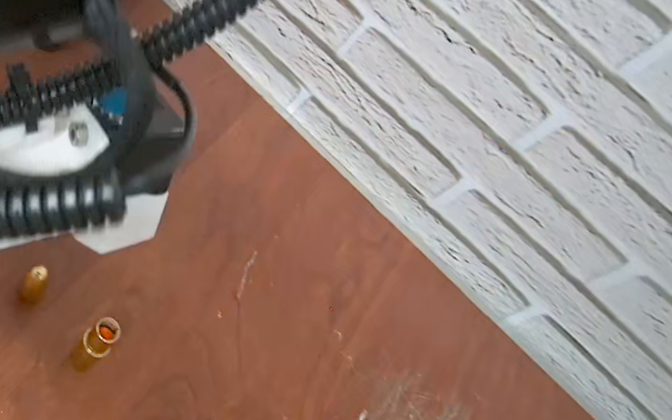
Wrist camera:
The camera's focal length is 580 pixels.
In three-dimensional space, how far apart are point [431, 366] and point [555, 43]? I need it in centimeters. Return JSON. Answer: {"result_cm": 27.2}
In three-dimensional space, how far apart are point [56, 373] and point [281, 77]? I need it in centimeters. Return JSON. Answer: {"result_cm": 40.2}
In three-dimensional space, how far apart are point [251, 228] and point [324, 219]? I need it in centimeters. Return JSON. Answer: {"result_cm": 8.8}
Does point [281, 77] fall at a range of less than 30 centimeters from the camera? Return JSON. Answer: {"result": false}
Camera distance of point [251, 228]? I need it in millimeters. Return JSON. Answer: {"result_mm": 543}
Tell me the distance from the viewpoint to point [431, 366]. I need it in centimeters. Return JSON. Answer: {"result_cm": 59.4}
